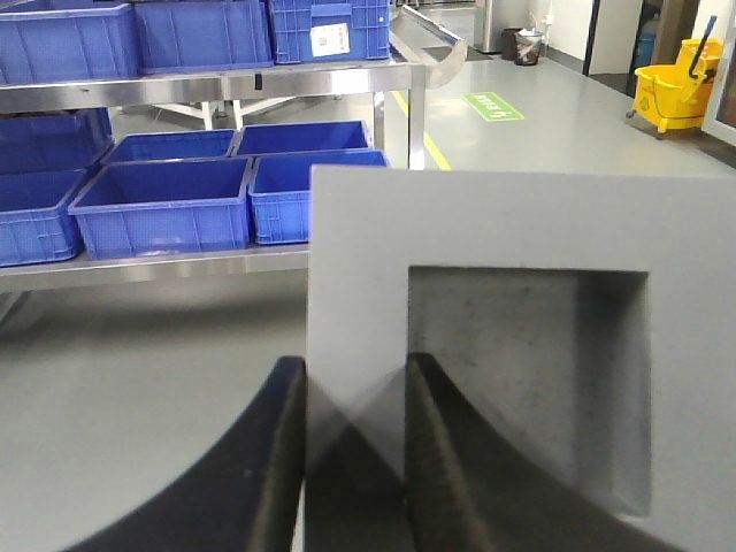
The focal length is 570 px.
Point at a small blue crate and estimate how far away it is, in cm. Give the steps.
Location: (139, 209)
Edge pixels: (71, 213), (245, 204)
Span in pixels = sqrt((245 - 71)**2 + (213 - 204)**2) = 174 px
Actual span ~ 45.4 cm
Depth = focal length * actual span / span in pixels = 570 * 45.4 / 174 = 148.7 cm
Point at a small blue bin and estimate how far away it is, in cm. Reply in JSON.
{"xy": [211, 143], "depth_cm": 206.1}
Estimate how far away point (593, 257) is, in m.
0.12
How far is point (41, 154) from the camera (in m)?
1.78
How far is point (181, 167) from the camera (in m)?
1.80
